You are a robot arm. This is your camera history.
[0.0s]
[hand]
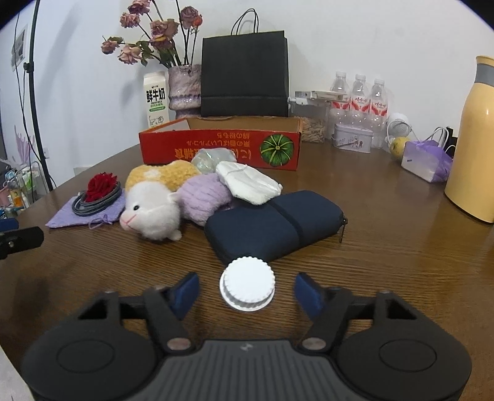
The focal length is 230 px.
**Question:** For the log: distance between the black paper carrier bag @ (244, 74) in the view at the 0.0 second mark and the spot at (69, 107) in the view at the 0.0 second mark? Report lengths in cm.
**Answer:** approx 103.8 centimeters

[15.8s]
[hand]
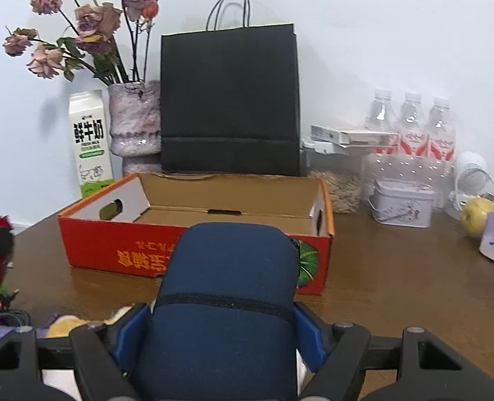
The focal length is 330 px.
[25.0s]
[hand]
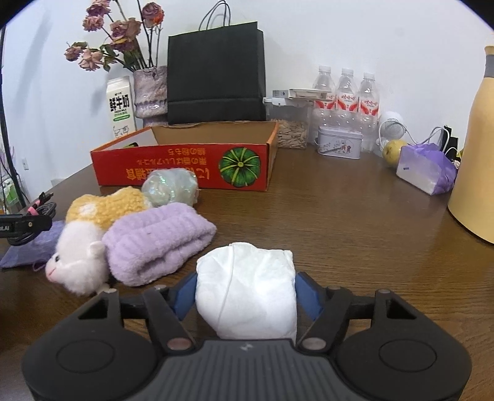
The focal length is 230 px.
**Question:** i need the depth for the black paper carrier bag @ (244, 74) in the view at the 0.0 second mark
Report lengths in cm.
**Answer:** Looks like 54.2 centimeters.

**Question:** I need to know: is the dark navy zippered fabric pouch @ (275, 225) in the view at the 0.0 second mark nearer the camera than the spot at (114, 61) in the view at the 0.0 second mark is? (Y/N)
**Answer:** Y

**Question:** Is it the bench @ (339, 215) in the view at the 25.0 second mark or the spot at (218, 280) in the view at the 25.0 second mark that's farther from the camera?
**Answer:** It's the bench @ (339, 215) in the view at the 25.0 second mark.

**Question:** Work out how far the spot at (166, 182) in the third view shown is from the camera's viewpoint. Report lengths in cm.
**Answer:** The depth is 23.9 centimeters.

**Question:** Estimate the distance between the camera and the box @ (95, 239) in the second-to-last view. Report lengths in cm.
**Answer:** I'd estimate 35.8 centimeters.

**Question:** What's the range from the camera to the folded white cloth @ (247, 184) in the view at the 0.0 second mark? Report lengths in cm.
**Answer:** It's about 22.8 centimeters away.

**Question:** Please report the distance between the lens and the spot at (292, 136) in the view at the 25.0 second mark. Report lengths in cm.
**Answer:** Somewhere near 51.8 centimeters.

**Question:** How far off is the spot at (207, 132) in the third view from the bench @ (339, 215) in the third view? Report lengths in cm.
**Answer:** My estimate is 37.8 centimeters.

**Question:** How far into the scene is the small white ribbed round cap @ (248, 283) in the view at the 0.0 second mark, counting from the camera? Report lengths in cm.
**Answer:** The camera is 15.3 centimeters from the small white ribbed round cap @ (248, 283) in the view at the 0.0 second mark.

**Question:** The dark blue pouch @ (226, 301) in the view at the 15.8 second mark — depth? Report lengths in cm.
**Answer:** Somewhere near 12.1 centimeters.

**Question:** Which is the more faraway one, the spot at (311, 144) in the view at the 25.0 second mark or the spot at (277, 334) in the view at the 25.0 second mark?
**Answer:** My answer is the spot at (311, 144) in the view at the 25.0 second mark.

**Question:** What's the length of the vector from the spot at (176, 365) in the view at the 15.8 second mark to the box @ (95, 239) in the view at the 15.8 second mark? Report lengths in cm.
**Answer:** Close to 30.0 centimeters.

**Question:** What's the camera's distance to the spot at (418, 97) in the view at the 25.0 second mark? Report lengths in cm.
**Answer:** Estimated at 44.9 centimeters.

